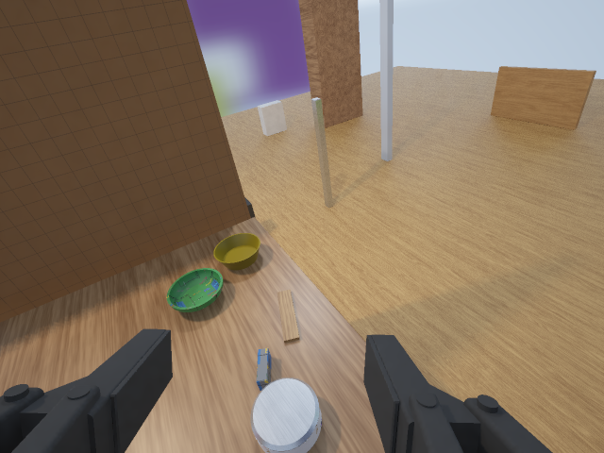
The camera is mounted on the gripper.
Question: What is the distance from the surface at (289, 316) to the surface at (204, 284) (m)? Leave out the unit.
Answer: 0.204

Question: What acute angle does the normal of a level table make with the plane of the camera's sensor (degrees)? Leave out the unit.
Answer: 34

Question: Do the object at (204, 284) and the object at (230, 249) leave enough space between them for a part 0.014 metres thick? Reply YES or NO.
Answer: YES

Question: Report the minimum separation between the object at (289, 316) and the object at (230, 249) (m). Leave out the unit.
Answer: 0.102

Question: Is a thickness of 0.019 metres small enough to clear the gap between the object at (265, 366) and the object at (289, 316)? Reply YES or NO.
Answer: YES

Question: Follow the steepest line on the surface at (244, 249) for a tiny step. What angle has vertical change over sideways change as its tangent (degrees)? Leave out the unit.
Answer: 3

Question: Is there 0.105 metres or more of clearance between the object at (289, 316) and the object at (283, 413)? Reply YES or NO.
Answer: NO

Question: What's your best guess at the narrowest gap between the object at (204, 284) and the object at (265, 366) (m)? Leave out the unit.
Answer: 0.145

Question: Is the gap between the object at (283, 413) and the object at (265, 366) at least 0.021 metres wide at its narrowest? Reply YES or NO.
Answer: NO

